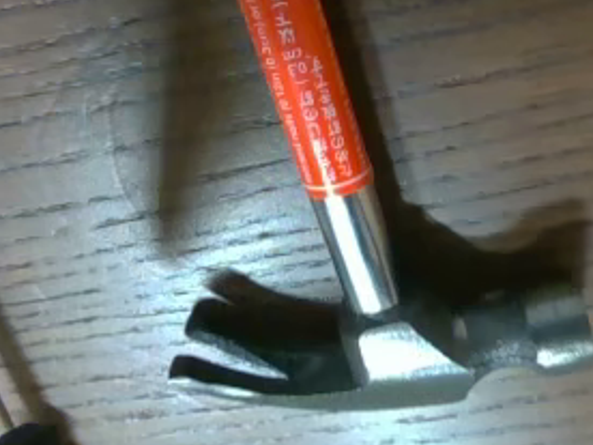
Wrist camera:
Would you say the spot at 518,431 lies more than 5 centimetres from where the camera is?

yep

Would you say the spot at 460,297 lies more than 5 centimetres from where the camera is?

yep

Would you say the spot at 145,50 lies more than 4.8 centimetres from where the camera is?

yep

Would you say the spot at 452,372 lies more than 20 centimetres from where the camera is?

nope

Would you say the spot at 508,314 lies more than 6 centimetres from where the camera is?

yep

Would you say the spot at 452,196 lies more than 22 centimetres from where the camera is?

nope

